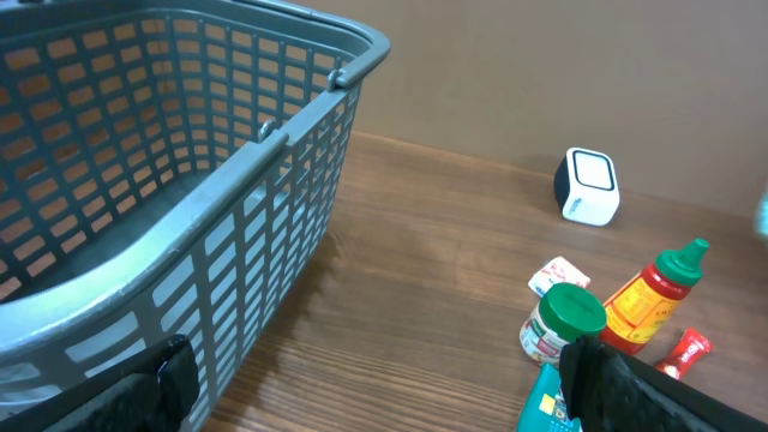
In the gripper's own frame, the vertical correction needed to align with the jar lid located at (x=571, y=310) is 202 mm down.
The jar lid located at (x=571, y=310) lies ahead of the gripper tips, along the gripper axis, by 261 mm.
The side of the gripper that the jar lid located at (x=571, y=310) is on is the right.
